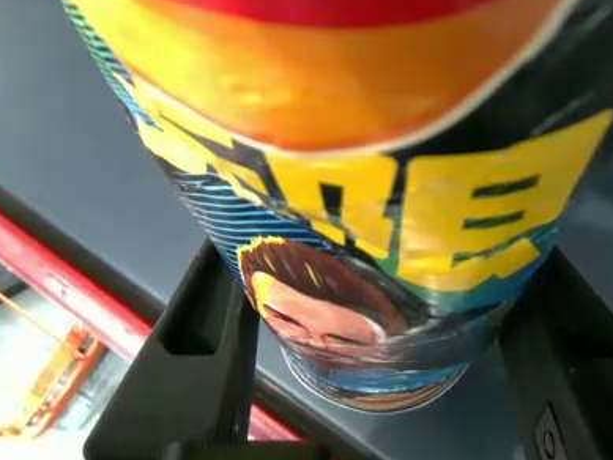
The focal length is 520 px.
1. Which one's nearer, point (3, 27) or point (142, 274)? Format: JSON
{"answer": "point (142, 274)"}
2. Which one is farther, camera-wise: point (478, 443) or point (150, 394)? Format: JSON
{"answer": "point (478, 443)"}
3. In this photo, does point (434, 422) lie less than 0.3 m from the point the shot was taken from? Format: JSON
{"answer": true}
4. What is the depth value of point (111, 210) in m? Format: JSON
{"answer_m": 0.233}
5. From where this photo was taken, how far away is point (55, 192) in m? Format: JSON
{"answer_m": 0.242}
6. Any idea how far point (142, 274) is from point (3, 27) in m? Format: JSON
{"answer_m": 0.184}
